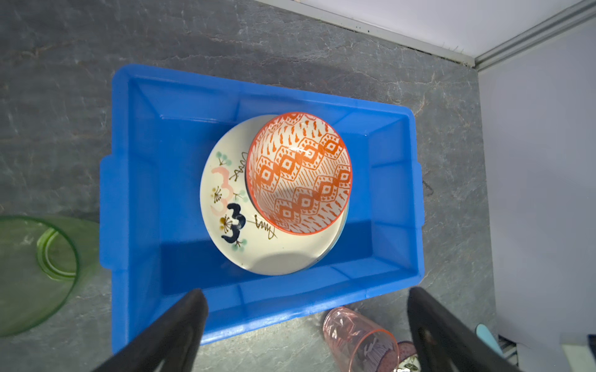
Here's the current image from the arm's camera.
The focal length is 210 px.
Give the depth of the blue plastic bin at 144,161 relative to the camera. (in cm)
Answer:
That's 21.8 centimeters.
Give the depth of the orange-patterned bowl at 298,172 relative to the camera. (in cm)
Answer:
That's 26.1 centimeters.
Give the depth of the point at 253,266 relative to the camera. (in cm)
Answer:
That's 26.4 centimeters.
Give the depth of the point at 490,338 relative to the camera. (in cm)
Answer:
That's 50.2 centimeters.
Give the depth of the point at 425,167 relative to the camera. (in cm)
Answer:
That's 46.3 centimeters.
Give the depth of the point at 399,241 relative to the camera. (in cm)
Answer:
That's 33.4 centimeters.
